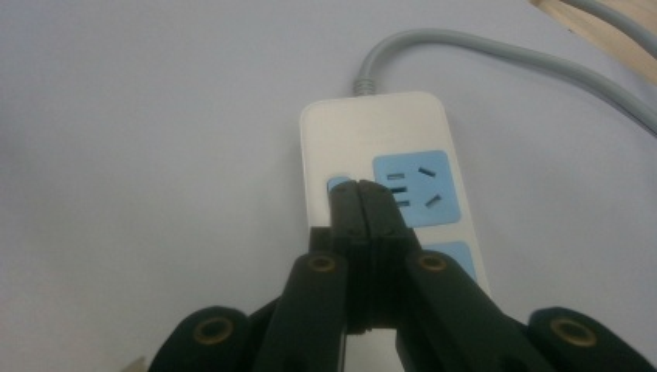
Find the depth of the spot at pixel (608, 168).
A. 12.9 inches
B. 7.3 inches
B.
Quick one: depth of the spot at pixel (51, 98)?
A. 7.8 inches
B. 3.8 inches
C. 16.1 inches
A.
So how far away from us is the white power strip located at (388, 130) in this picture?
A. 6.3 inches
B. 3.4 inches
A.
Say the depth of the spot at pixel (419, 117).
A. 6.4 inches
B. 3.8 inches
A.
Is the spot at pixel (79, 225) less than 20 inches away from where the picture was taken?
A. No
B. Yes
B.
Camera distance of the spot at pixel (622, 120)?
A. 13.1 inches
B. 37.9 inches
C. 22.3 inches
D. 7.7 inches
D.
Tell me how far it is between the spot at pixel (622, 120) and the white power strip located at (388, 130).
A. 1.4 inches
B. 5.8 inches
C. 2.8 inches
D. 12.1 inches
B.
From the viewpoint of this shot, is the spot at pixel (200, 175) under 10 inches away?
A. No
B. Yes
B.
